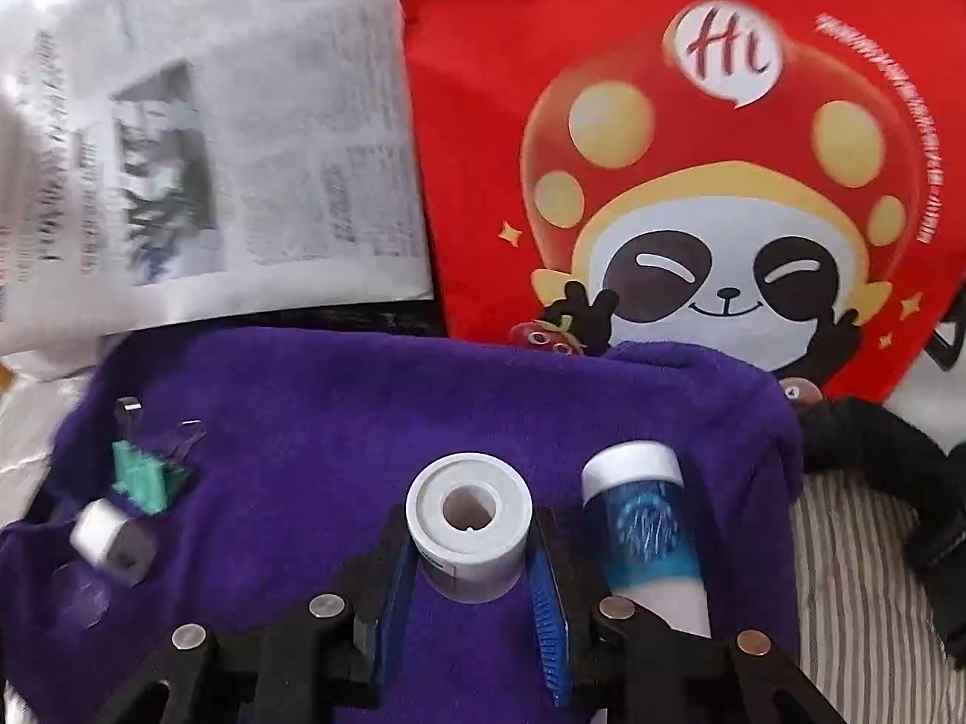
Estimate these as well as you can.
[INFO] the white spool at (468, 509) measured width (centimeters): 2.6
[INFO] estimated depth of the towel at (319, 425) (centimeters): 19.8
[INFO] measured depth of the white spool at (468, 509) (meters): 0.110
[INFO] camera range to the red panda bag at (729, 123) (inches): 4.0
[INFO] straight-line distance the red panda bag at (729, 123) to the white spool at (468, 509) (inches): 5.3
